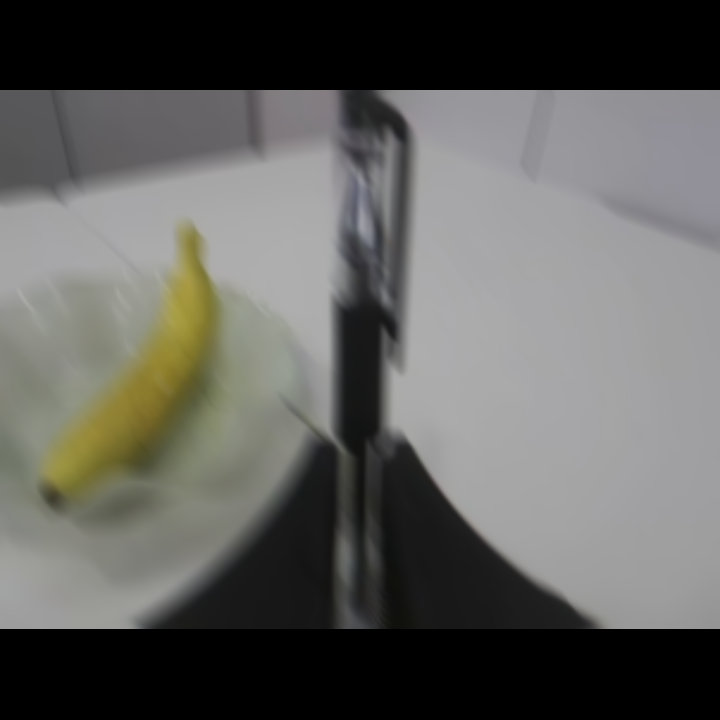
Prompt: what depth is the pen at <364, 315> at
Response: 0.106 metres or so.

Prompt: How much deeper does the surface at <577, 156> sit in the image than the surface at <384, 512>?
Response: 0.686 metres farther.

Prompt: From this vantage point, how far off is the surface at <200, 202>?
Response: Maybe 0.698 metres.

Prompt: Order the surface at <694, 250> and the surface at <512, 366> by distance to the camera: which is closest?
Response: I'd say the surface at <512, 366>.

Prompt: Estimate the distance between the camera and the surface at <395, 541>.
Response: I'd say 0.084 metres.

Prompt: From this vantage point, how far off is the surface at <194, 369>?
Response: That's 0.385 metres.

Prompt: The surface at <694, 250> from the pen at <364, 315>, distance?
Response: Close to 0.687 metres.

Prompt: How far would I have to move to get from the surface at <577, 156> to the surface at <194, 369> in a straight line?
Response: Just about 0.643 metres.

